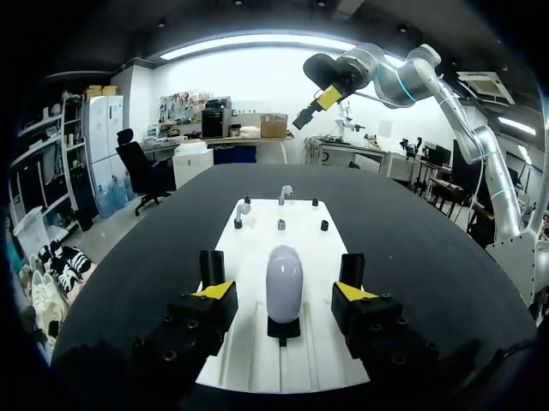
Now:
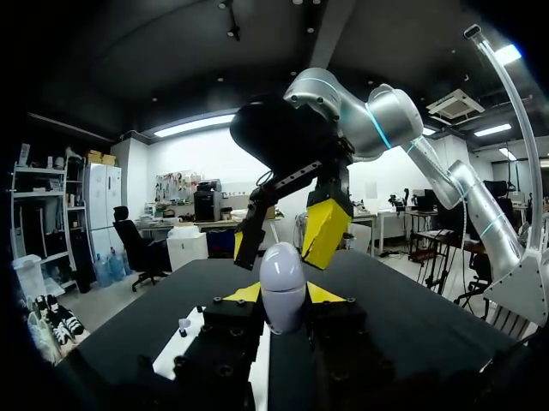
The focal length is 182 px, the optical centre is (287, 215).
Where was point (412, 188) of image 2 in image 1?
[425, 139]
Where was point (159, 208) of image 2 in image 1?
[163, 129]
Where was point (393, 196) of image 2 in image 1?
[405, 140]
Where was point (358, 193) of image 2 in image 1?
[372, 129]
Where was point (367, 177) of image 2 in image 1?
[384, 115]
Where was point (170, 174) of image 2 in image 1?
[176, 94]
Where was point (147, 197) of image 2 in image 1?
[150, 119]
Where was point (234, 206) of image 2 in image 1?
[244, 123]
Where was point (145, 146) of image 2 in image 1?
[149, 71]
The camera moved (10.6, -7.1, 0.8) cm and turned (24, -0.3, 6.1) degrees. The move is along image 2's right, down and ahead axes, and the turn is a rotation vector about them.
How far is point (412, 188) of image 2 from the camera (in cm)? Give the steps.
Match in image 1: (425, 139)
Lens distortion: too large to triangulate
Estimated depth ≈ 314.4 cm
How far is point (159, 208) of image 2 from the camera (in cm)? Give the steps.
Match in image 1: (163, 129)
Lens distortion: too large to triangulate
Estimated depth ≈ 294.3 cm
